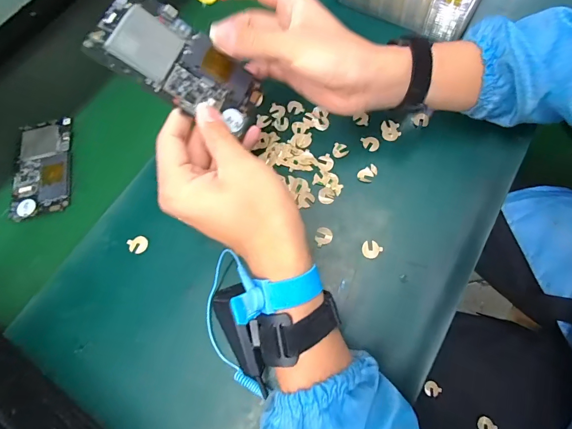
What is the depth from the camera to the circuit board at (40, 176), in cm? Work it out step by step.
Opposite edges: (40, 124), (39, 215)
Real span across the view ~ 10.8 cm
Span in pixels = sqrt((40 - 39)**2 + (215 - 124)**2) = 91 px
Focal length ~ 350 px
Distance from the camera = focal length * real span / span in pixels = 350 * 10.8 / 91 = 41.5 cm
